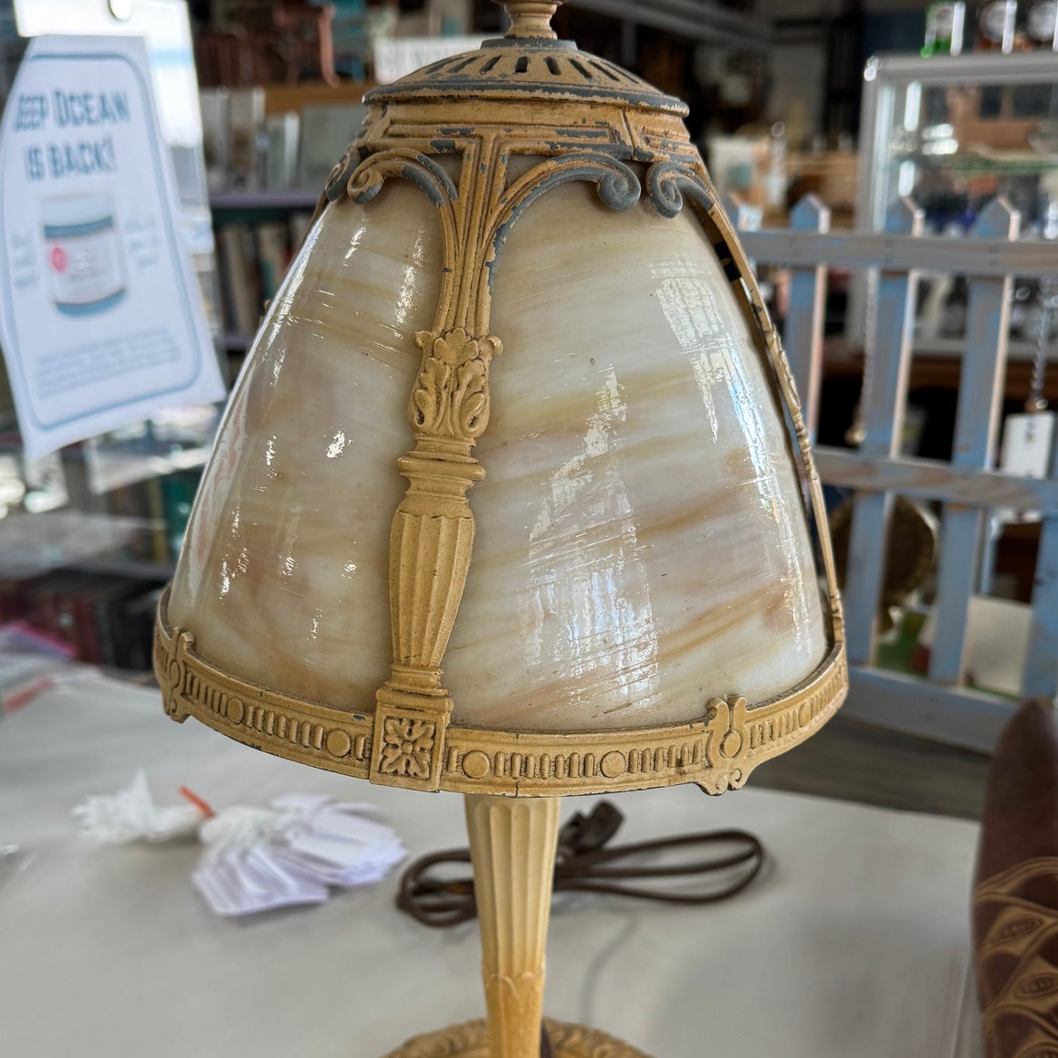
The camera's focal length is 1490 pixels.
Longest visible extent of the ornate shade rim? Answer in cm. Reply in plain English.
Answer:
The overall length of the ornate shade rim works out to 19.9 centimetres.
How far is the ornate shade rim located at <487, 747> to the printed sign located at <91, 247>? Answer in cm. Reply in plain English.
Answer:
The straight-line distance between the ornate shade rim located at <487, 747> and the printed sign located at <91, 247> is 61.0 centimetres.
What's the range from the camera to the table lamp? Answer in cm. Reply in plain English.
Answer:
The camera is separated from the table lamp by 45.3 centimetres.
